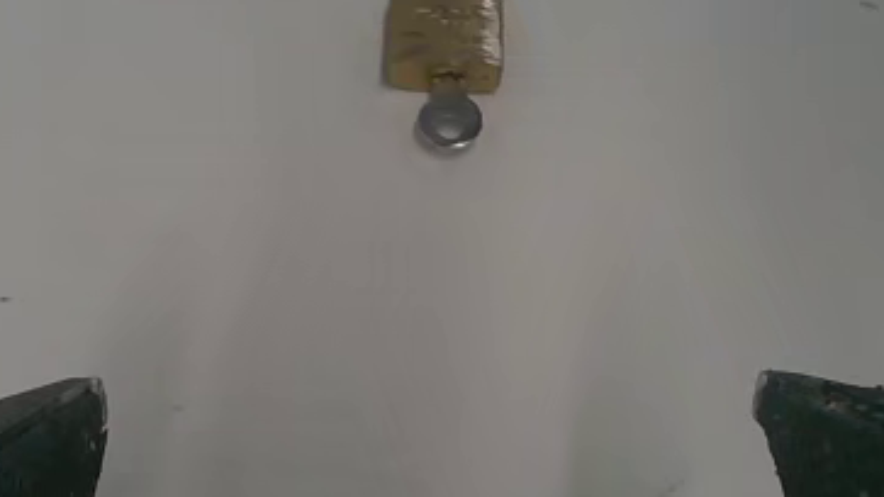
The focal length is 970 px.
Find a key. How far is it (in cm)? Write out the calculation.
Location: (449, 125)
Endpoints: (422, 104), (476, 138)
Apparent size = √((476 - 422)² + (138 - 104)²) = 64 px
Physical size ≈ 1.2 cm
Depth = focal length · physical size / apparent size = 970 · 1.2 / 64 = 18.2 cm
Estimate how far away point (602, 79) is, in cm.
19.2
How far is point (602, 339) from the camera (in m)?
0.167
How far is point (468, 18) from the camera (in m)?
0.182
